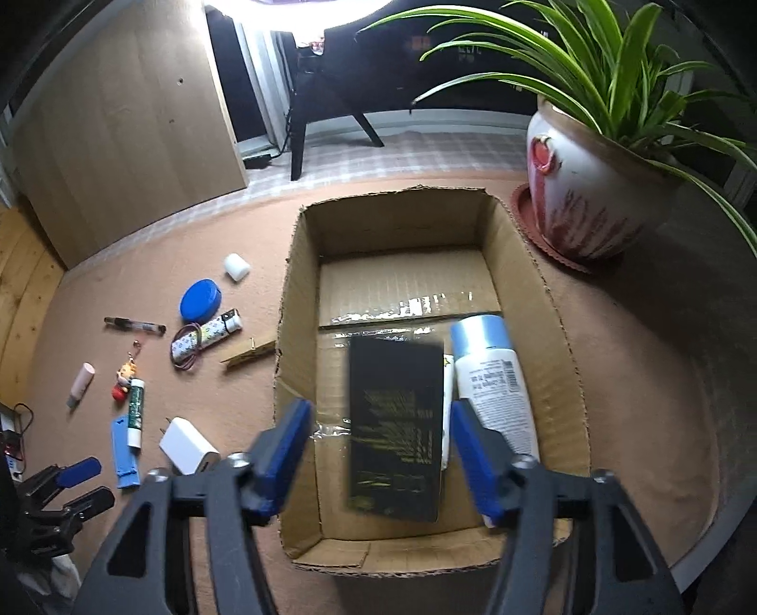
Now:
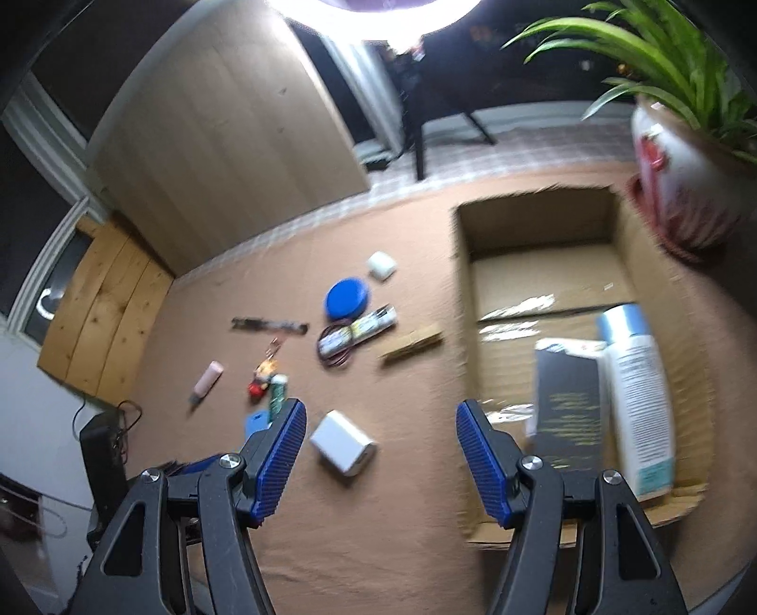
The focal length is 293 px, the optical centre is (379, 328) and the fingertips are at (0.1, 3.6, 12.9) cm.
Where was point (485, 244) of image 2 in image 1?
[340, 247]
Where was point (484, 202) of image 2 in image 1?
[336, 202]
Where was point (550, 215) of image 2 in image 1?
[411, 218]
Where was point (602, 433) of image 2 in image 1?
[445, 452]
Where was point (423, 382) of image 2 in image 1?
[259, 390]
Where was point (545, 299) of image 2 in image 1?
[397, 305]
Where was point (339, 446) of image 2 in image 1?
[183, 453]
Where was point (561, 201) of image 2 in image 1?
[425, 203]
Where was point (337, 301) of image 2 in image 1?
[190, 303]
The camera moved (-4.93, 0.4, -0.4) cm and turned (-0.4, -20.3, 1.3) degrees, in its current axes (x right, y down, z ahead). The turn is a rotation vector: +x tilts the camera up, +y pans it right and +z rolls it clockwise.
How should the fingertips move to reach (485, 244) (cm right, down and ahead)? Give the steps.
Same point in image 1: (340, 247)
Lens distortion: too large to triangulate
Depth by eye ≈ 26.7 cm
Right of the camera ≈ 10.4 cm
Down from the camera ≈ -8.2 cm
From the fingertips = (right, down, depth) - fingertips = (10.4, -8.2, 26.7) - (0.1, 3.6, 12.9) = (10.3, -11.8, 13.8) cm
If I closed now, would that point be between the fingertips? no
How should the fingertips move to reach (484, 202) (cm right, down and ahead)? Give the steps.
Same point in image 1: (336, 202)
Lens distortion: too large to triangulate
Depth by eye ≈ 22.9 cm
Right of the camera ≈ 9.3 cm
Down from the camera ≈ -11.0 cm
From the fingertips = (right, down, depth) - fingertips = (9.3, -11.0, 22.9) - (0.1, 3.6, 12.9) = (9.2, -14.6, 10.0) cm
If I closed now, would that point be between the fingertips? no
